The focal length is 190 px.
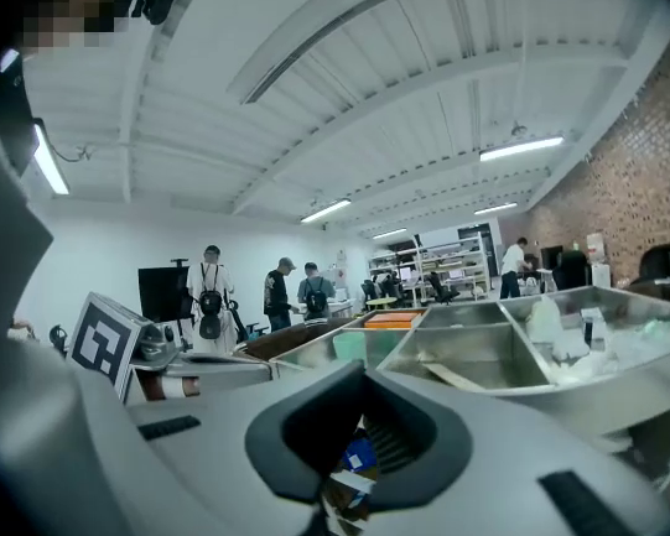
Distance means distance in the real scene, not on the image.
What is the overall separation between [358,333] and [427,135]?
2631mm

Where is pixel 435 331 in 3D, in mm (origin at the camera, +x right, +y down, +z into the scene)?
(210, 135, 347)

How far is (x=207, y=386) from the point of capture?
0.470 ft

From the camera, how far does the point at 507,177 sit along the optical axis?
2.598 meters

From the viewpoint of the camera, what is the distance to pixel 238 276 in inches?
132.61

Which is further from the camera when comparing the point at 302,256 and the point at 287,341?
the point at 302,256

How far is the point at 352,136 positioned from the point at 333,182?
3.716 feet

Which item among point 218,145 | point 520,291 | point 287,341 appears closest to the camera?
point 287,341

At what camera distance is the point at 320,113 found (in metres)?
1.592

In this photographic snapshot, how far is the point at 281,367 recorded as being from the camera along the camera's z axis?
1.022 ft

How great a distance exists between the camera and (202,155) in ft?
6.097

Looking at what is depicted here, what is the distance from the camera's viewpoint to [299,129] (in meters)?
1.797

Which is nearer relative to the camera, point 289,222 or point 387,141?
point 387,141

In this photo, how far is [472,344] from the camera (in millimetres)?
299

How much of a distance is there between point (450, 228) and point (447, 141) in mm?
2500

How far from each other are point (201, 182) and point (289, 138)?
5.191ft

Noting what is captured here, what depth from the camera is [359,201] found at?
353.6 cm

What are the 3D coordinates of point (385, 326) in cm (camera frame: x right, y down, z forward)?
(14.0, 16.4, 49.3)

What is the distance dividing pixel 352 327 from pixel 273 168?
8.437ft

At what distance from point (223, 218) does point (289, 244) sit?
4.878 feet

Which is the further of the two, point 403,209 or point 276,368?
point 403,209

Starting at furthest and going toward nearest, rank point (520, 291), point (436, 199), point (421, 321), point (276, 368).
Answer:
point (436, 199) > point (520, 291) > point (421, 321) > point (276, 368)

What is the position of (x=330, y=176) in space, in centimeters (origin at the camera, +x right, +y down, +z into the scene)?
(-10.3, -149.6, 287.7)
